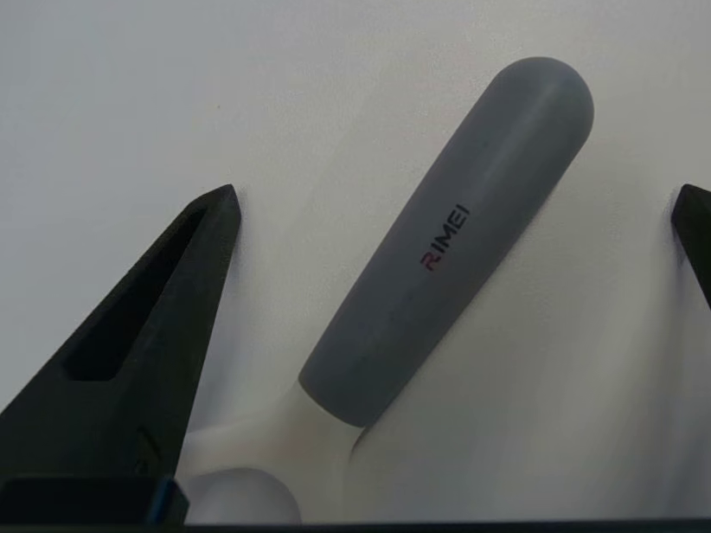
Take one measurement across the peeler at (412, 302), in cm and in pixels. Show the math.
True size ≈ 10.9 cm
Edge pixels: (267, 473), (590, 96)
Size in the image = √((590 - 267)² + (473 - 96)²) = 496 px
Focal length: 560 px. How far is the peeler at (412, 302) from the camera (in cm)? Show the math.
Distance = focal length × true size / size in the image = 560 × 10.9 / 496 = 12.3 cm
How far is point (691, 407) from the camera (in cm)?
12.9
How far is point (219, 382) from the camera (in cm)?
12.9
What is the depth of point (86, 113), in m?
0.139
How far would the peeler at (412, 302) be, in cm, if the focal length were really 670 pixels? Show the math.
Distance = focal length × true size / size in the image = 670 × 10.9 / 496 = 14.7 cm
